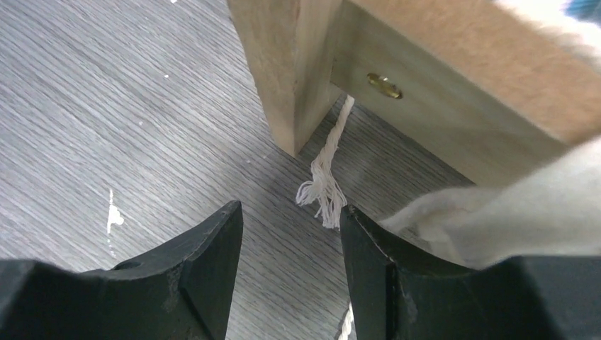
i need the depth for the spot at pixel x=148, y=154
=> Around 16.9 centimetres
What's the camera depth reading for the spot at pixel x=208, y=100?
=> Around 17.2 centimetres
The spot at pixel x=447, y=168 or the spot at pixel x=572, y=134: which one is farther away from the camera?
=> The spot at pixel x=447, y=168
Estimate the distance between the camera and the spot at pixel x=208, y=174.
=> Around 16.8 centimetres
